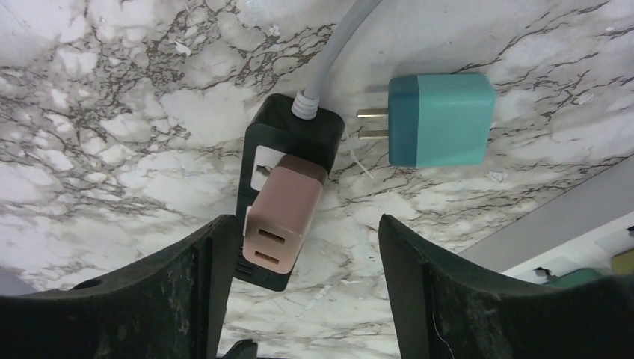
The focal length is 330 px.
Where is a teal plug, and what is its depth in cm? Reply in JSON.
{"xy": [439, 112], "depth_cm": 14.3}
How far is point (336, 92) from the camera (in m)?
0.176
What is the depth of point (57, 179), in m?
0.282
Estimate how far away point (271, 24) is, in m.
0.160
